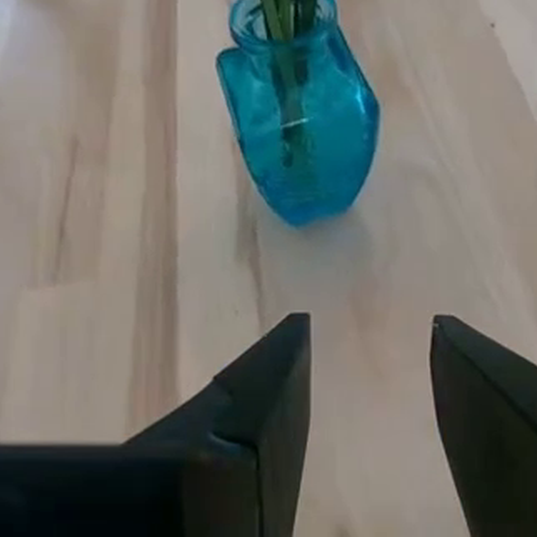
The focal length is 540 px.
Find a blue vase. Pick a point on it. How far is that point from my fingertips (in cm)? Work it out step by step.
Where the fingertips would meet: at (372, 333), depth ~ 10.9 cm
Blue vase: at (304, 105), depth ~ 24.7 cm
Forward = object depth - fingertip depth = 24.7 - 10.9 = 13.8 cm
Right of the fingertips ~ -1.8 cm
Down from the fingertips ~ -8.0 cm
Total distance = sqrt(forward**2 + right**2 + down**2) = sqrt(13.8**2 + (-1.8)**2 + (-8.0)**2) = 16.1 cm
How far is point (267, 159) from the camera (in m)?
0.261
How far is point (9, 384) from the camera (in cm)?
28.1
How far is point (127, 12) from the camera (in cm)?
43.8
